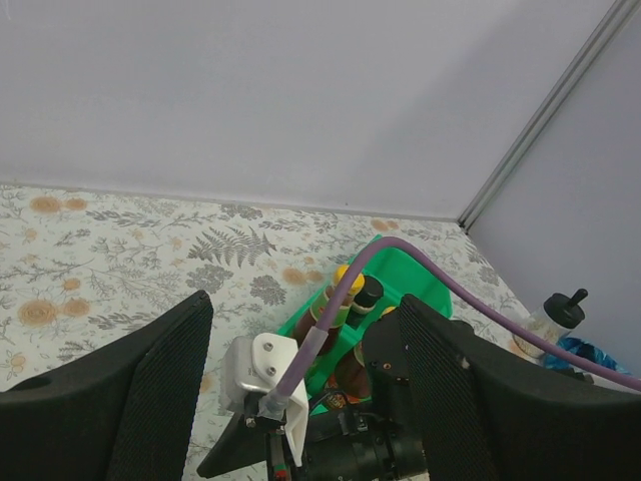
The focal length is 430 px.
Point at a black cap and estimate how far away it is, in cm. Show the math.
Position in the image: (565, 313)
Endpoints: (554, 320), (584, 290)
Size in pixels = √((584 − 554)² + (320 − 290)²) = 42 px
True size ≈ 7.0 cm
Depth = focal length × true size ÷ size in pixels = 430 × 7.0 ÷ 42 = 71.7 cm
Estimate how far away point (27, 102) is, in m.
0.587
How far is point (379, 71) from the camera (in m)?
0.732
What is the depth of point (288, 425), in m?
0.258
